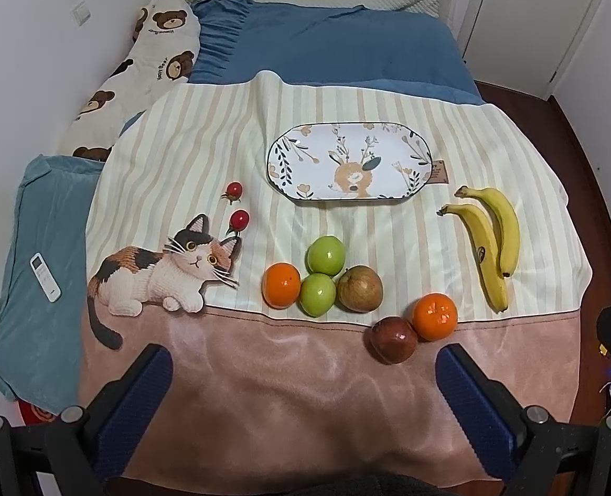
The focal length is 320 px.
- How far from the camera would you say point (525, 71) is (centimetres)? A rough figure will do.
- 147 centimetres.
- How far from the camera would you say the teal cushion at (38, 316) is (centimetres)? A rough figure will do.
- 59 centimetres.
- How far from the camera would you say the dark red apple at (393, 340) is (centimetres)? A rough figure will do.
- 33 centimetres.
- How far from the camera would you say the brownish pear at (359, 288) is (centimetres)? A rough figure will do.
- 36 centimetres.
- How far from the camera would you say the white remote at (46, 277) is (centimetres)? A rough figure will do.
- 62 centimetres.
- How far from the camera would you say the blue duvet at (327, 43) is (centimetres)? A rough figure will do.
- 109 centimetres.
- Measure how far the striped blanket at (405, 109) and the oval deer-print plate at (347, 161) are from each other. Measure in centimetres. A rough figure will do.
- Around 16 centimetres.
- So how far away from us is the bear-print pillow at (132, 75) in this picture (centimetres)? A rough figure will do.
- The bear-print pillow at (132, 75) sits about 95 centimetres away.
